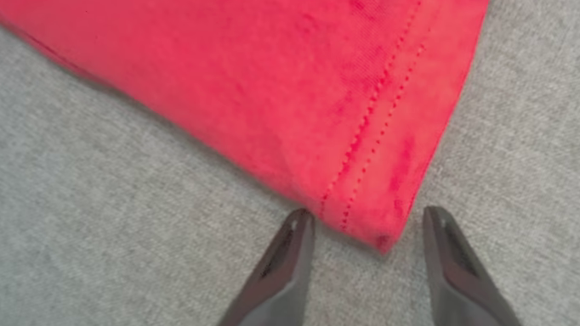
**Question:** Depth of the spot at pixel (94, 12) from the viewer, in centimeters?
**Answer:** 13.1

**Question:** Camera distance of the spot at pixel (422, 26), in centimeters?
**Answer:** 10.7

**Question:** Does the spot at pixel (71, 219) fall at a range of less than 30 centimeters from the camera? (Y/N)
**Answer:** Y

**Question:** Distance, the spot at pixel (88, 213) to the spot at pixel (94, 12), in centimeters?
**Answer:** 5.8

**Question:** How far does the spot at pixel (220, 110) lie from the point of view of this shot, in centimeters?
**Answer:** 11.3

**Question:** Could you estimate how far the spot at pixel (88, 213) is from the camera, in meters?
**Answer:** 0.127

